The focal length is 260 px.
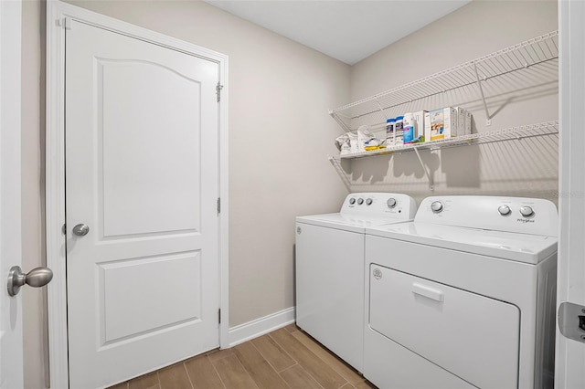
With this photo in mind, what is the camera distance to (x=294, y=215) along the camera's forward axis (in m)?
2.18

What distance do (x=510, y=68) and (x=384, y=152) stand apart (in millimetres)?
894

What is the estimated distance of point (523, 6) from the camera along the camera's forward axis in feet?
4.87

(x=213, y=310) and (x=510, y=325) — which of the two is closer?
(x=510, y=325)

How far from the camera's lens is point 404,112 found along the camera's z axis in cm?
211

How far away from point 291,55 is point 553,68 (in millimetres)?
1690

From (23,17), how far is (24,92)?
0.34 m

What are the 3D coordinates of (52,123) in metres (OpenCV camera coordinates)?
(-1.18, -0.35, 1.26)

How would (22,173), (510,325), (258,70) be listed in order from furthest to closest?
(258,70) → (22,173) → (510,325)

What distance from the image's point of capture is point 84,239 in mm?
1372

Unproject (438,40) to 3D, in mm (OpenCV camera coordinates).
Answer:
(1063, -1123, 1874)

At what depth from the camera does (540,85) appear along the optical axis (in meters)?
1.45

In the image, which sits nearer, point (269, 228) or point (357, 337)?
point (357, 337)

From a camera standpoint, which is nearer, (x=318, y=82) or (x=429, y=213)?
(x=429, y=213)

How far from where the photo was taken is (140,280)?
4.99ft

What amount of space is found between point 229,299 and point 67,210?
43.8 inches

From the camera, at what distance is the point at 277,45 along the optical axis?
2.07 m

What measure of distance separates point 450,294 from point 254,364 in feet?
4.12

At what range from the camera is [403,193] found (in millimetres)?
2098

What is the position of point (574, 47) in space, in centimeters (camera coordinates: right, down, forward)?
(46, -24, 42)

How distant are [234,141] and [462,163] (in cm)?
159

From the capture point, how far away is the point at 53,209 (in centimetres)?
128

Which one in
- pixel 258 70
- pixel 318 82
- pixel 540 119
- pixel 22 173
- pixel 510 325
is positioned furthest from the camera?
pixel 318 82
